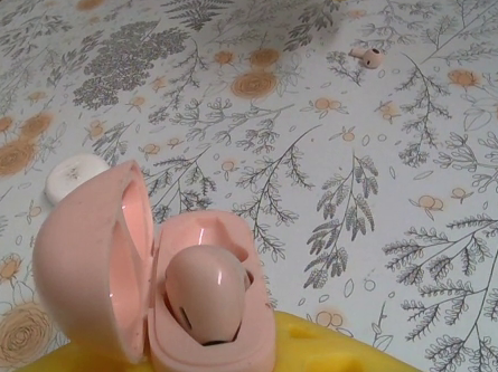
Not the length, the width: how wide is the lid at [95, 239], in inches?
My estimate is 0.8 inches.
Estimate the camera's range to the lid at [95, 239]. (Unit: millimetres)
It's roughly 67 millimetres from the lens.
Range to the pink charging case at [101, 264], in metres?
It's about 0.064 metres away.
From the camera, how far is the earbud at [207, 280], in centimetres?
The camera is 6.7 centimetres from the earbud at [207, 280].
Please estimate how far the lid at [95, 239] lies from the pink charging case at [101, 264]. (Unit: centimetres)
Best guess: 0.5 centimetres.
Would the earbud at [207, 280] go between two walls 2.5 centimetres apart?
Yes.
